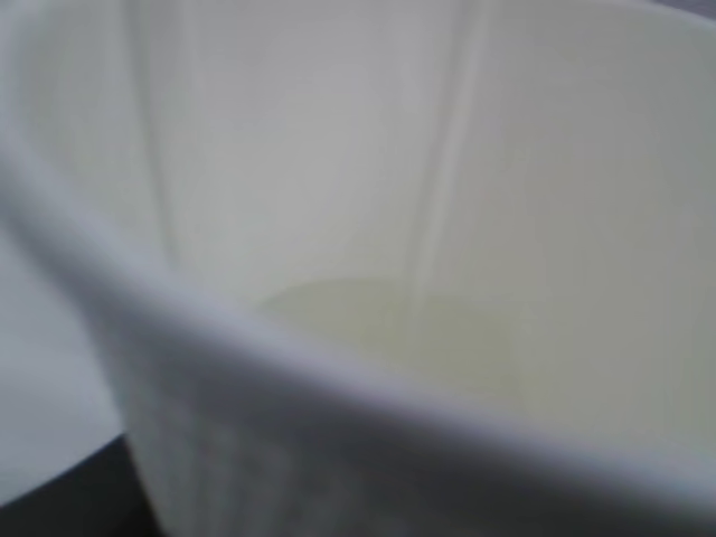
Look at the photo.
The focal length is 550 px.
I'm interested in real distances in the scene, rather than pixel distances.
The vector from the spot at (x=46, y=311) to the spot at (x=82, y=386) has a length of 2.0 in.
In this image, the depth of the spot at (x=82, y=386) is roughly 9.0 in.
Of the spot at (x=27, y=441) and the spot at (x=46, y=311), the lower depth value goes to the spot at (x=27, y=441).
